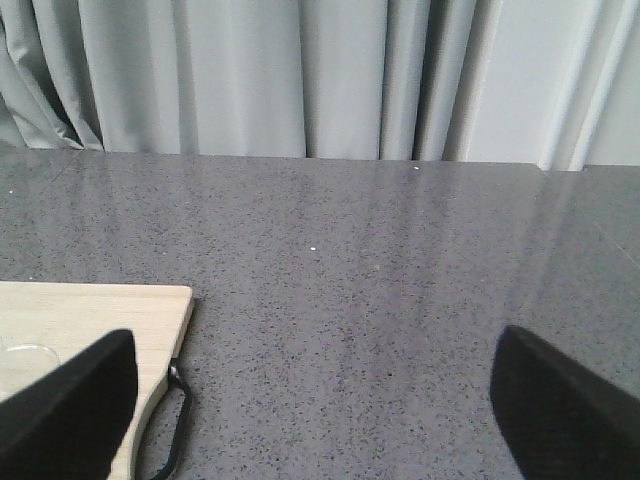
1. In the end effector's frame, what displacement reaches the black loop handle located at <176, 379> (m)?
left 0.103; down 0.153; forward 0.195
